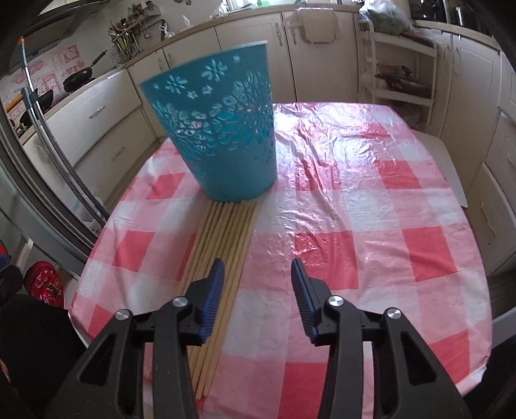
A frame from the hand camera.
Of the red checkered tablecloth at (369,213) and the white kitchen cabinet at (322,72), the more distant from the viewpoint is the white kitchen cabinet.
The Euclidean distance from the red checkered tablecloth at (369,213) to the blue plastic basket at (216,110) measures 17.1 cm.
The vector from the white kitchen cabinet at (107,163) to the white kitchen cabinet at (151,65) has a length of 71.2 cm.
